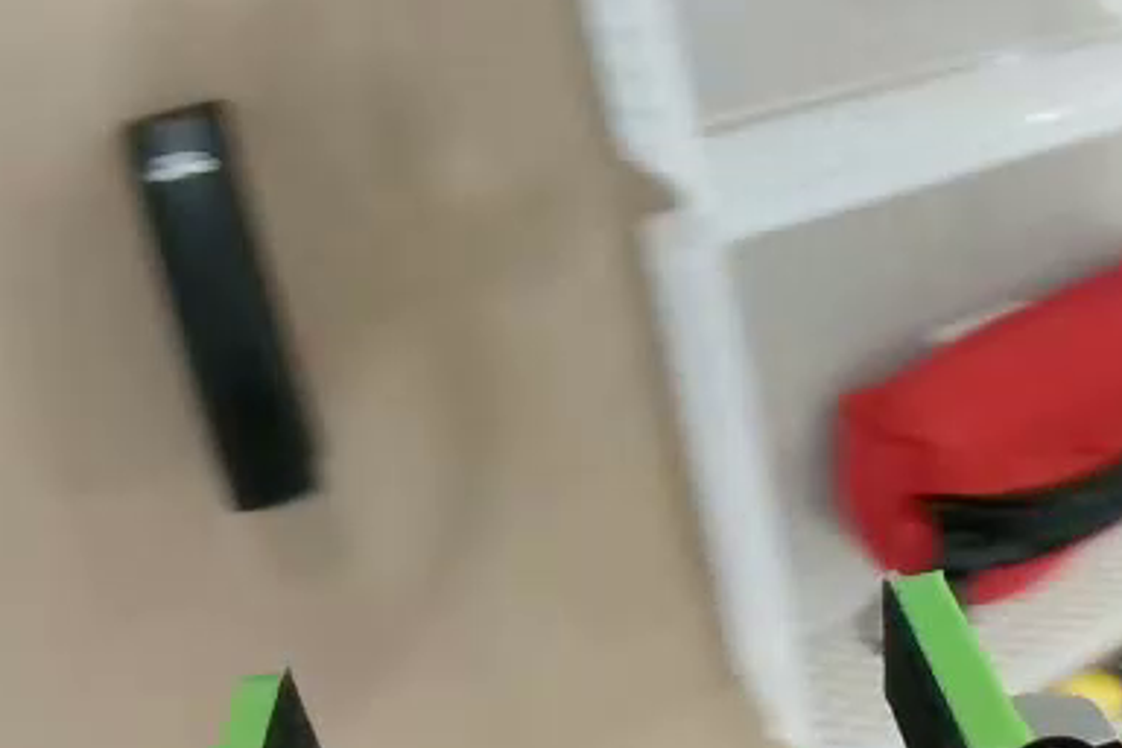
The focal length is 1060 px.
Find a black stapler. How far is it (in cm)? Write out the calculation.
Location: (223, 311)
Edge pixels: (169, 112), (279, 506)
Size in the image = sqrt((279 - 169)**2 + (506 - 112)**2) = 409 px
True size ~ 11.4 cm
Distance = focal length * true size / size in the image = 1060 * 11.4 / 409 = 29.5 cm
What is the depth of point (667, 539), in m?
0.393
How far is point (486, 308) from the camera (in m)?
0.350
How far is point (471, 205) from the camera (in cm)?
34.0
